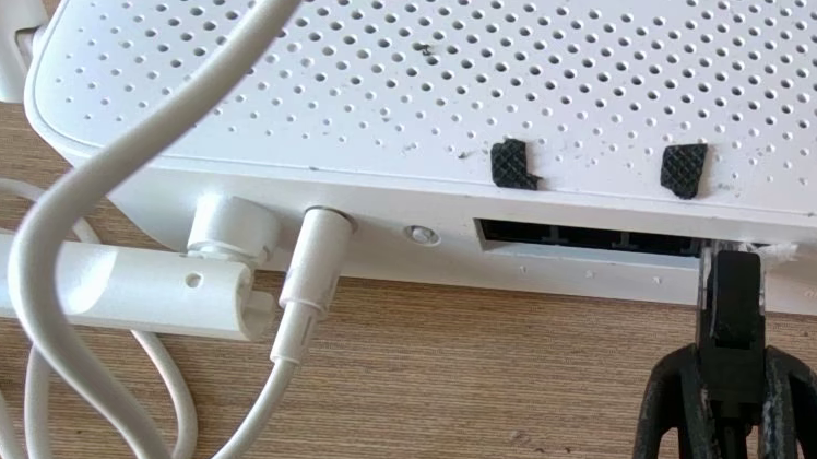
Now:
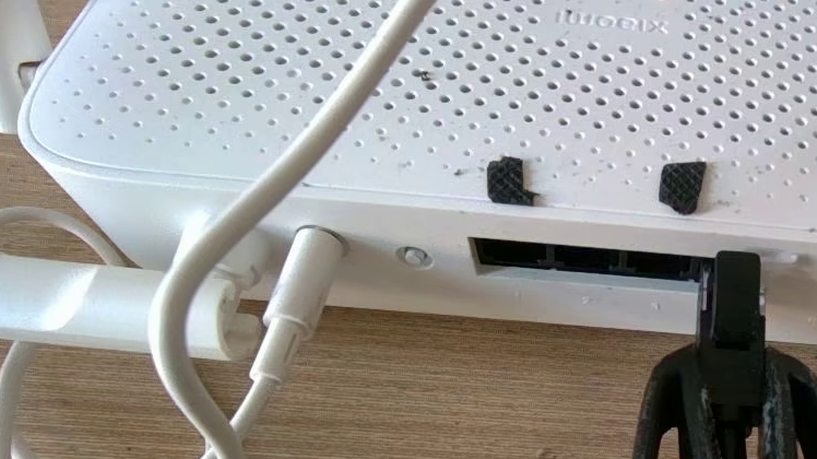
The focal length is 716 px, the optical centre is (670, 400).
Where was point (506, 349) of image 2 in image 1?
[479, 326]
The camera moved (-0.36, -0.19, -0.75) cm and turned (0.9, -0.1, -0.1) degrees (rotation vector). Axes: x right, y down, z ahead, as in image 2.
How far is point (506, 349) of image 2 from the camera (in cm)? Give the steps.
Match in image 1: (479, 326)
Lens distortion: small
Corrected for the turn = (479, 326) rotated by (-0.9, 0.1, 0.1) degrees = (481, 337)
Disparity in x = 481 - 506 = -25 px
Pixels from centre = 481 - 670 = -189 px
Depth = (focal length · move right - pixels from centre · move ahead) / disparity = (716 · (-0.36) - (-189) · (-0.75)) / (-25) = (-257.76 - 141.75) / (-25) = -399.51 / (-25) = 16.0 cm
